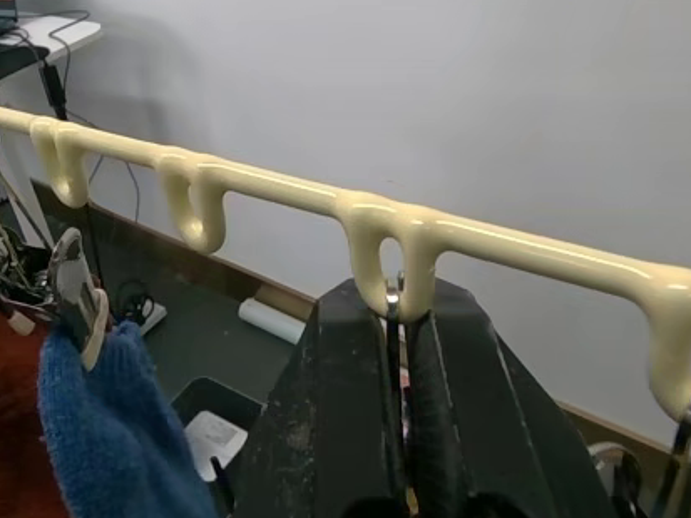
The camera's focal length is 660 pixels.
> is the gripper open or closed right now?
closed, or very nearly
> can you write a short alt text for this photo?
black gripper at a cream rail with hanging loops
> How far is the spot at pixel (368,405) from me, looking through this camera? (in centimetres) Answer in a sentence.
From where the picture was taken, the spot at pixel (368,405) is about 6.8cm away.
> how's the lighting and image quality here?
the light is fairly even with shiny highlights on the rail, and the picture is a bit soft and grainy.
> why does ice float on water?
water expands as it freezes, so ice is less dense than the liquid.
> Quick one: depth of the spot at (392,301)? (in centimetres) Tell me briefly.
The depth of the spot at (392,301) is 8.8cm.
